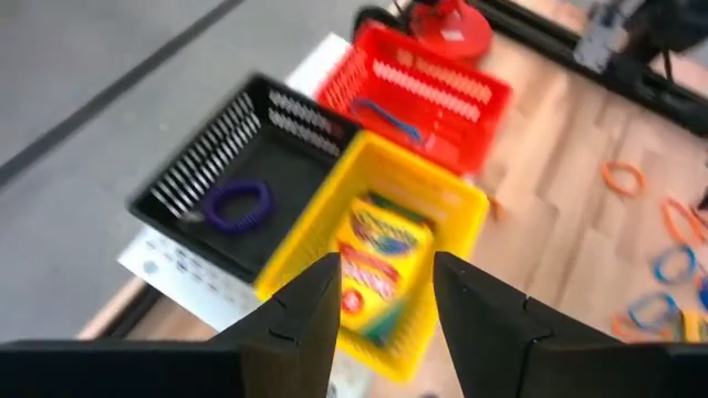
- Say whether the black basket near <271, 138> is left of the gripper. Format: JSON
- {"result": true}
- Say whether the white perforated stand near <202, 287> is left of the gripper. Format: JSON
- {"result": true}
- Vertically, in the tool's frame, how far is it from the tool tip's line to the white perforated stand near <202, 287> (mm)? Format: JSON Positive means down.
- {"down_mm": 103}
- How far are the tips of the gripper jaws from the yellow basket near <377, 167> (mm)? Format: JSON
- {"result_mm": 202}
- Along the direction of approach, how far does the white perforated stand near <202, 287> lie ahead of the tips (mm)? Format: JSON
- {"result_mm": 142}
